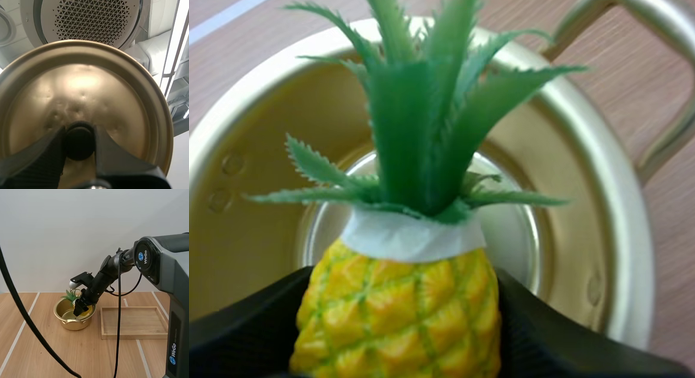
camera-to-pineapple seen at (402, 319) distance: 0.07 m.
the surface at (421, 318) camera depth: 0.07 m.
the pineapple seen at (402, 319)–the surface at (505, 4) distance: 0.19 m.
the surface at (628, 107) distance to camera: 0.17 m.
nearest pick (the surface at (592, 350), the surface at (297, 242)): The surface at (592, 350).
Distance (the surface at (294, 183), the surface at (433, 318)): 0.12 m.
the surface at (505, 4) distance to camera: 0.20 m.
